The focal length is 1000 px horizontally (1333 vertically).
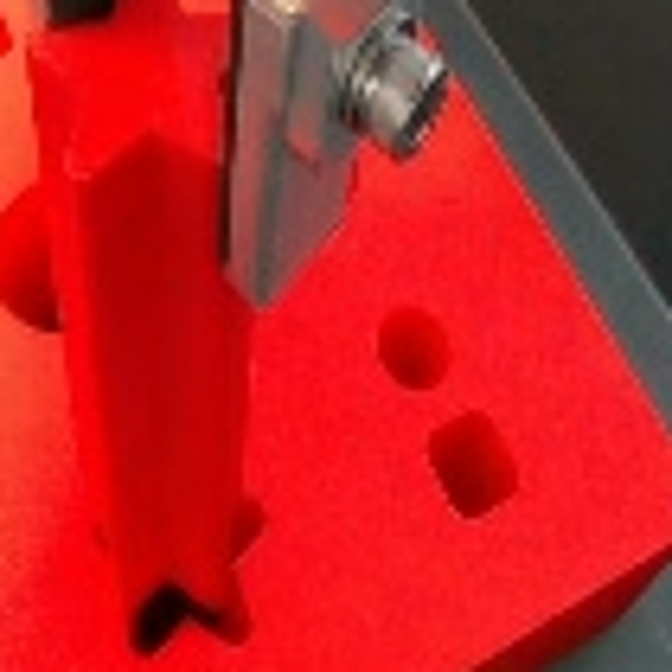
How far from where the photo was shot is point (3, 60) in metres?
0.261

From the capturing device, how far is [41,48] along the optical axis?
144 millimetres

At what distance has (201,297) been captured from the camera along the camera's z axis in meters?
0.158

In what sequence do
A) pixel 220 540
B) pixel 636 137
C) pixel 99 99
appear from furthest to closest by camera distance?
pixel 636 137 → pixel 220 540 → pixel 99 99

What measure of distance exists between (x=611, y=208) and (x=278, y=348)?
0.483 ft

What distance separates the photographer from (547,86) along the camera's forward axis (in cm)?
35.5

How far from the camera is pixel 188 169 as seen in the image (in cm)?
14.2

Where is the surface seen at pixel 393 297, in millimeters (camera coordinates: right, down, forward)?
(13, -7, 254)

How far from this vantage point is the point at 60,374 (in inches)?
8.93

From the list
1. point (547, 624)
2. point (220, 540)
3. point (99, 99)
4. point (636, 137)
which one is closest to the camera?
point (99, 99)

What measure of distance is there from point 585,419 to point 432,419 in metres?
0.037

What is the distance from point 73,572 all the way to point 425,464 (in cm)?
8.2

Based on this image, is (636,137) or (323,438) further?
(636,137)

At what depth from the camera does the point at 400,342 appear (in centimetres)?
26.0

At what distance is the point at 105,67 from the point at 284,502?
103 millimetres

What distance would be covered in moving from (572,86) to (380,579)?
0.566 feet

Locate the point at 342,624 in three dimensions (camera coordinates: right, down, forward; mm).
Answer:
(1, 46, 218)

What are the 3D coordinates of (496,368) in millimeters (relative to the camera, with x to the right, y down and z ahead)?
(37, 6, 252)

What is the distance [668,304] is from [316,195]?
8.68 inches

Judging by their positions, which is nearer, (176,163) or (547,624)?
(176,163)

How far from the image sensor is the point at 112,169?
0.457 ft

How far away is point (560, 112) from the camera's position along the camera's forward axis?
353 millimetres

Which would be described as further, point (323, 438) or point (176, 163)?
point (323, 438)
